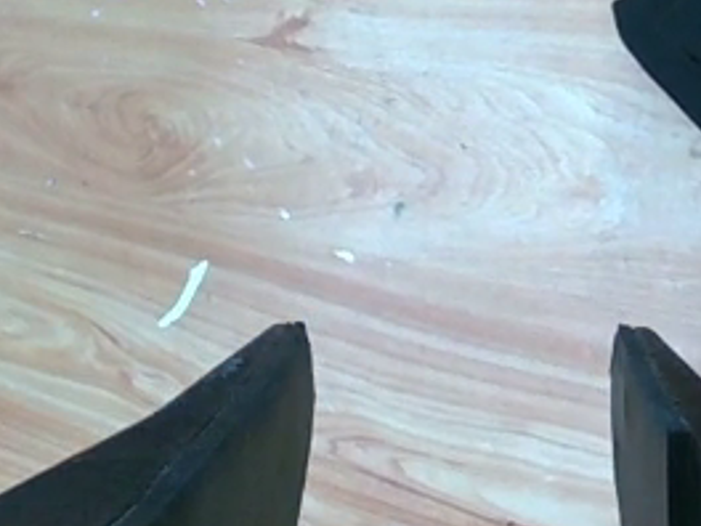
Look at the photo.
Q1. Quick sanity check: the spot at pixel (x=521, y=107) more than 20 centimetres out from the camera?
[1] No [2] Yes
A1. 2

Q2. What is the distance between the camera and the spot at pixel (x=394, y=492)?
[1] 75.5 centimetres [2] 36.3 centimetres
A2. 2

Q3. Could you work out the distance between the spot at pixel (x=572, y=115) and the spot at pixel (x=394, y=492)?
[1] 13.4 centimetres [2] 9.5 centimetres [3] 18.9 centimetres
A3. 1

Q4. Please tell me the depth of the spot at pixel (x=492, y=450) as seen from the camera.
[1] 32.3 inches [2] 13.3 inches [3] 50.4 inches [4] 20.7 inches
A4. 2

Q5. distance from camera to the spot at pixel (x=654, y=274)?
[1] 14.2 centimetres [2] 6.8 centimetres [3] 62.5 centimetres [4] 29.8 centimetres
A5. 4

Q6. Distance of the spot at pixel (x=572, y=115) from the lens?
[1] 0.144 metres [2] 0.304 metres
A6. 2

